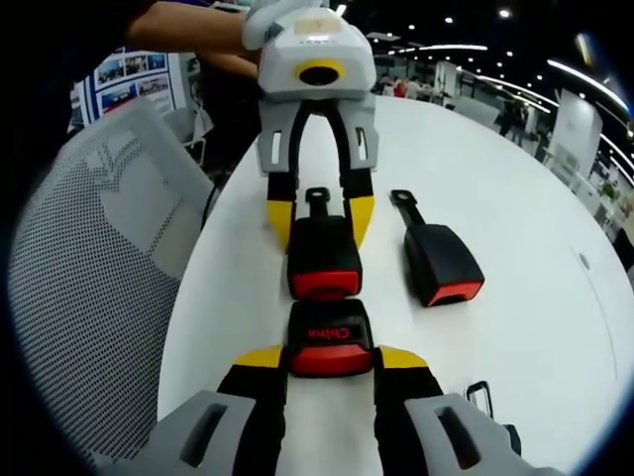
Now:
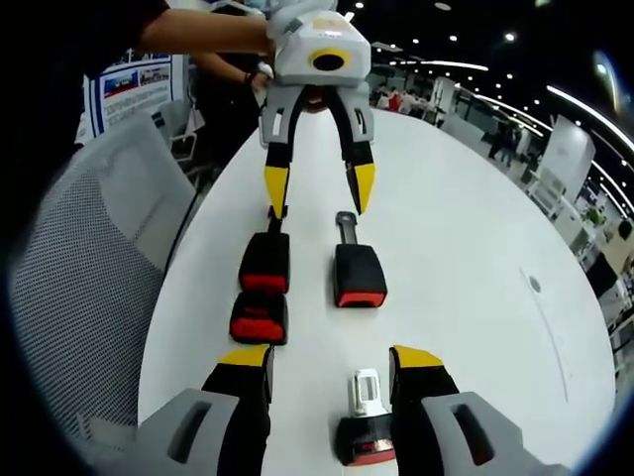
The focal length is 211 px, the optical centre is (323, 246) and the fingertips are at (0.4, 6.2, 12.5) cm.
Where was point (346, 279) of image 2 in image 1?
[438, 268]
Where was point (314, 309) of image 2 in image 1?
[396, 315]
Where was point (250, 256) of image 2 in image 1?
[295, 249]
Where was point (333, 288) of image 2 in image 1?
[413, 282]
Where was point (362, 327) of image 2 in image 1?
[458, 328]
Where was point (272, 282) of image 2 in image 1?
[337, 281]
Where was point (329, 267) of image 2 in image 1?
[402, 256]
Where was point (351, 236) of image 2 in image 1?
[412, 218]
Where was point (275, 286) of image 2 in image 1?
[342, 286]
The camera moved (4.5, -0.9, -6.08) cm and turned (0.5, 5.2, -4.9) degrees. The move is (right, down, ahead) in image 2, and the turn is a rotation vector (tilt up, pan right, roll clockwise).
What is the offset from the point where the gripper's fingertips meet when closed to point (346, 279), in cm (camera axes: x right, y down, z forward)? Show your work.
Same point in image 1: (438, 268)
Lens distortion: too large to triangulate
Depth ≈ 20.0 cm
Right of the camera = (x − centre x) × depth ÷ focal length = (346 − 323) × 20.0 ÷ 211 = 2.2 cm
Down from the camera = (y − centre y) × depth ÷ focal length = (279 − 246) × 20.0 ÷ 211 = 3.1 cm
Offset = (right, down, depth) − fingertips = (2.2, 3.1, 20.0) − (0.4, 6.2, 12.5) = (1.8, -3.1, 7.5) cm
Is that point where the fingertips would close? no
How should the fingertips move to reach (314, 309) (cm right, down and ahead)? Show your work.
Same point in image 1: (396, 315)
Lens distortion: too large to triangulate
Depth ≈ 20.6 cm
Right of the camera ≈ -0.9 cm
Down from the camera ≈ 6.4 cm
Offset = (right, down, depth) − fingertips = (-0.9, 6.4, 20.6) − (0.4, 6.2, 12.5) = (-1.3, 0.2, 8.1) cm
Is that point where the fingertips would close? no
